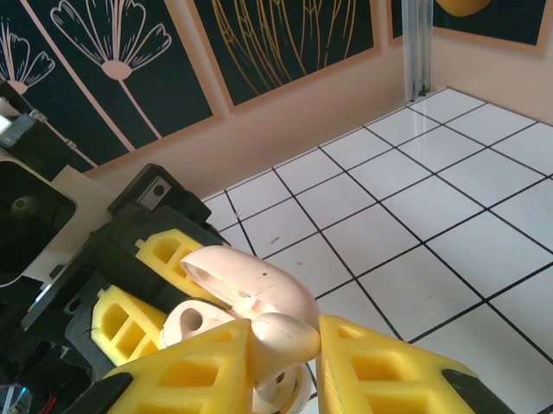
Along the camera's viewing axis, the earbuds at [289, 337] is 0.080 m out.
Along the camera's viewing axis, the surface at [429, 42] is 0.684 m out.
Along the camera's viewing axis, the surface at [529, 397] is 0.291 m out.
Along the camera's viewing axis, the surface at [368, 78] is 0.716 m out.
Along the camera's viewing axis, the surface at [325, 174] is 0.599 m out.
